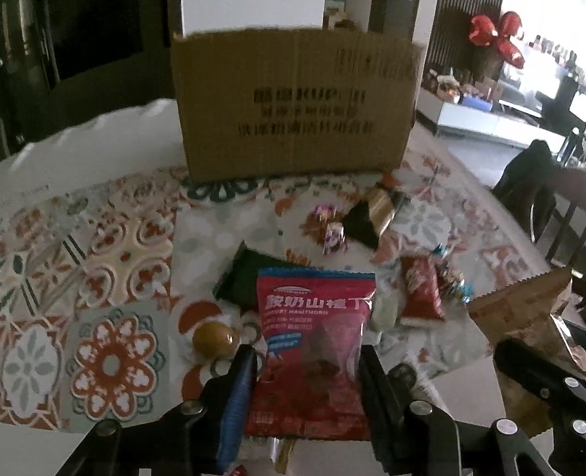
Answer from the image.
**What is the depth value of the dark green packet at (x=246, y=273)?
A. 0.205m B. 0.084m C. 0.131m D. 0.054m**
A

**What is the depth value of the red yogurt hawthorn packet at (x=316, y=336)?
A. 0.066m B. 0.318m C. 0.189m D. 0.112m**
D

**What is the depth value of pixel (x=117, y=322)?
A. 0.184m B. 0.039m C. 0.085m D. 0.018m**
A

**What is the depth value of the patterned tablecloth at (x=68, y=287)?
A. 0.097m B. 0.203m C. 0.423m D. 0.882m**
B

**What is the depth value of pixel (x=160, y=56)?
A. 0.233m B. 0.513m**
B

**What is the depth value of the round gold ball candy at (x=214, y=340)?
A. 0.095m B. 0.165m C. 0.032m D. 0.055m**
B

